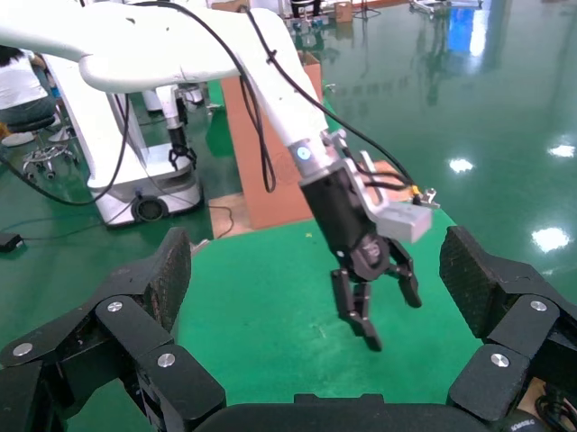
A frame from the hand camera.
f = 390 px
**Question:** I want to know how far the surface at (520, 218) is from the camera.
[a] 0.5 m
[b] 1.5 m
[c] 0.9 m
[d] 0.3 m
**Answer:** b

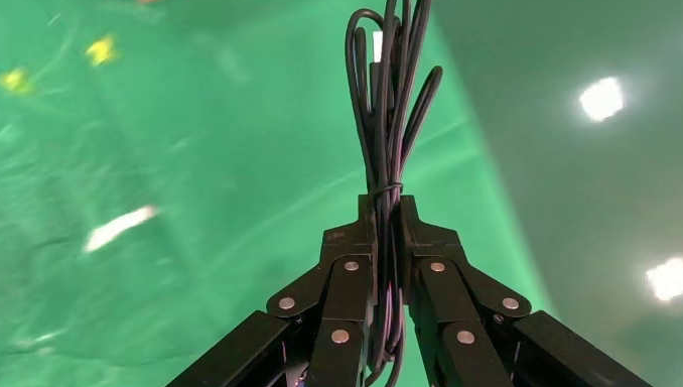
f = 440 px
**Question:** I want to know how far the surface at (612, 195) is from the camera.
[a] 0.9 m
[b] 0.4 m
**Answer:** b

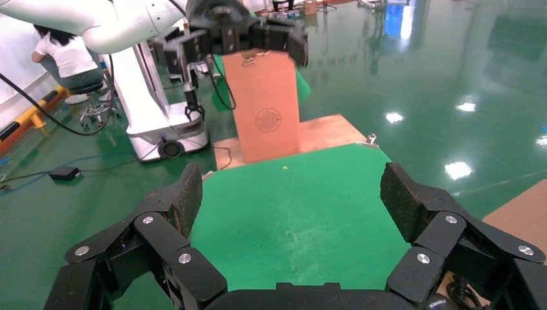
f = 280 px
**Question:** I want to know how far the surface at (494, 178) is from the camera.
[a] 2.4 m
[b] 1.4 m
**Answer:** b

